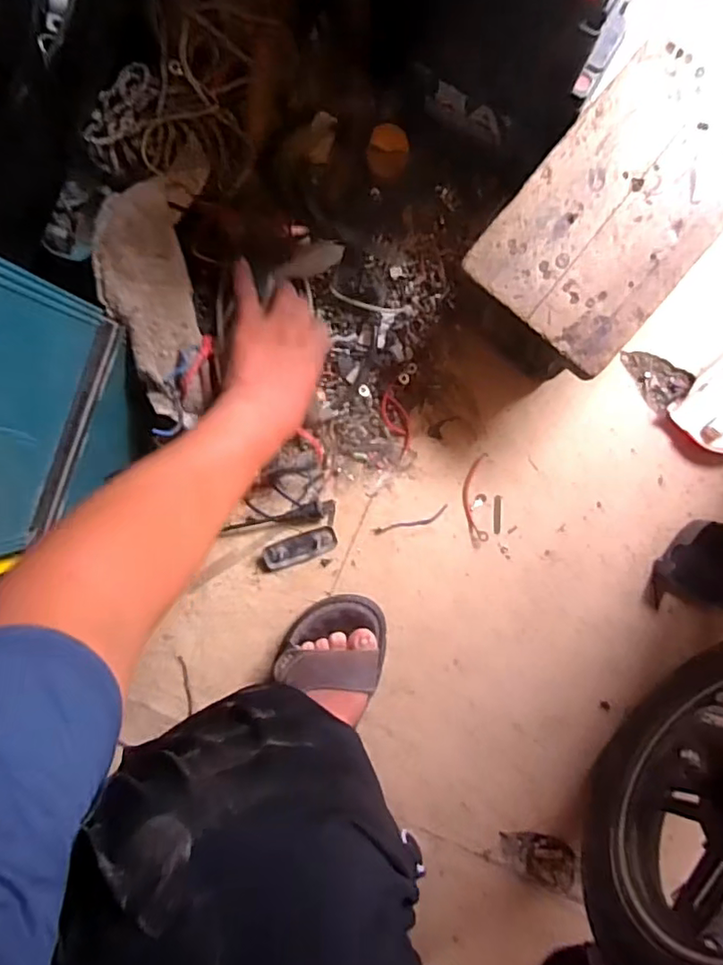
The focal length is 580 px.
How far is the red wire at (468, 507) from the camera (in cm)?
65.8
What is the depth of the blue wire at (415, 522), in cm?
66.2
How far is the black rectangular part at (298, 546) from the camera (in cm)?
66.2
